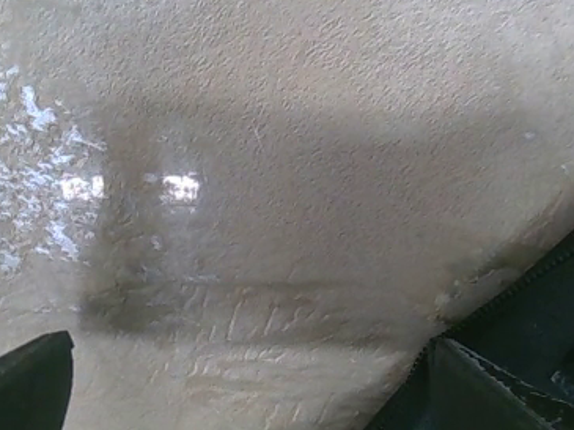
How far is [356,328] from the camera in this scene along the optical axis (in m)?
0.153

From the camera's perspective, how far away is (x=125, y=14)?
0.126 meters

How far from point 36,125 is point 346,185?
0.229 ft

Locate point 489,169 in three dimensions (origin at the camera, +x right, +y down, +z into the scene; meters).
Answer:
(0.044, -0.010, 0.135)

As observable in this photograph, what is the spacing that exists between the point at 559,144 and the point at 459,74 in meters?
0.027

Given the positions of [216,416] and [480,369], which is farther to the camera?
[216,416]

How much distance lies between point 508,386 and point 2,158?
117 mm

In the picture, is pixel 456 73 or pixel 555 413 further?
pixel 456 73

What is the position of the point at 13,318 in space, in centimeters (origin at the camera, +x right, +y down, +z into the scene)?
(-7.1, 2.7, 15.7)

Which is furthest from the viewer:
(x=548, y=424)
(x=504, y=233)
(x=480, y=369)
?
(x=504, y=233)

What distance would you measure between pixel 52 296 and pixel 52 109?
1.90 inches

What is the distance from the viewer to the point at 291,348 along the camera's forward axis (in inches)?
6.17

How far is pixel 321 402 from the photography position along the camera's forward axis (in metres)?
0.163

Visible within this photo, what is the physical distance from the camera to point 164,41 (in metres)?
0.127

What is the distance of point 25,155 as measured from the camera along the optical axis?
0.455 ft

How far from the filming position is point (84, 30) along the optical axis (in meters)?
0.127

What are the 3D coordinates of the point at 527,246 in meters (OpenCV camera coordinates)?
(0.056, 0.007, 0.142)

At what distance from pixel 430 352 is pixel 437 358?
1.5cm

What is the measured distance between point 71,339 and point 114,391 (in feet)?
0.066

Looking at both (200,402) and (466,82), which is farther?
(200,402)

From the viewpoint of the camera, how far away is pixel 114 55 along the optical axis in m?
0.129

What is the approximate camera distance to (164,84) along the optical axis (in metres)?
0.131

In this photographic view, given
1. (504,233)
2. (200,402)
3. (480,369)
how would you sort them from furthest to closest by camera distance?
(200,402), (504,233), (480,369)
